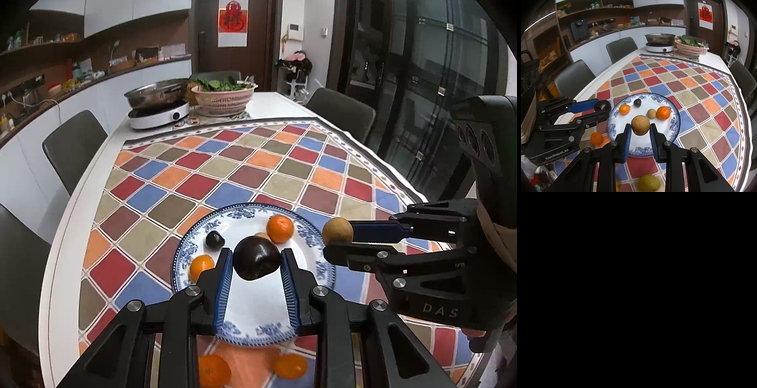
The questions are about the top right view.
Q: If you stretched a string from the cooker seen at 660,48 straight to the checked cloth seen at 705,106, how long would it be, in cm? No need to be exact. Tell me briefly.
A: Roughly 54 cm.
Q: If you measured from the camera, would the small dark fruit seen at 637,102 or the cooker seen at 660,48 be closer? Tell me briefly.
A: The small dark fruit is nearer.
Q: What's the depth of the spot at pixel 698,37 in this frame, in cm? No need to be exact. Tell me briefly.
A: 135 cm, roughly.
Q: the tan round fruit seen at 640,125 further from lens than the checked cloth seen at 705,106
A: no
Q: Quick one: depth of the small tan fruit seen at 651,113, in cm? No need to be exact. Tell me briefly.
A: About 26 cm.
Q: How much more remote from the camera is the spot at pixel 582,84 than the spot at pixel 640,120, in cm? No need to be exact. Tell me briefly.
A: Approximately 60 cm.
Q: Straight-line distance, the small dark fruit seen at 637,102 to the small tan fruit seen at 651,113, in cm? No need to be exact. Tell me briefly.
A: Somewhere around 6 cm.
